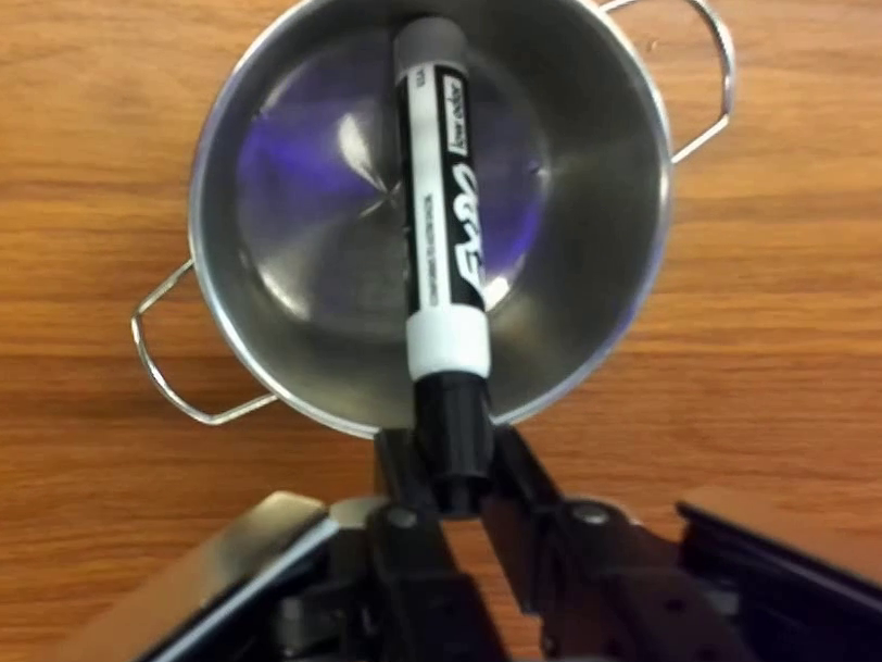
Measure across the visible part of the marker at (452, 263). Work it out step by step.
Real span ~ 1.6 cm
Opposite edges: (409, 266), (483, 262)
Span in pixels = sqrt((483 - 409)**2 + (266 - 262)**2) = 74 px
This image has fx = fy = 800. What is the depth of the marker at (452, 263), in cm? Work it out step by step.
Depth = focal length * real span / span in pixels = 800 * 1.6 / 74 = 17.3 cm
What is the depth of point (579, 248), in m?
0.186
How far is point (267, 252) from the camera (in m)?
0.219
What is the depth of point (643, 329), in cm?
24.1
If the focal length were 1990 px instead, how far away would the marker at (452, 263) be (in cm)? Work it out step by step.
Depth = focal length * real span / span in pixels = 1990 * 1.6 / 74 = 43.0 cm
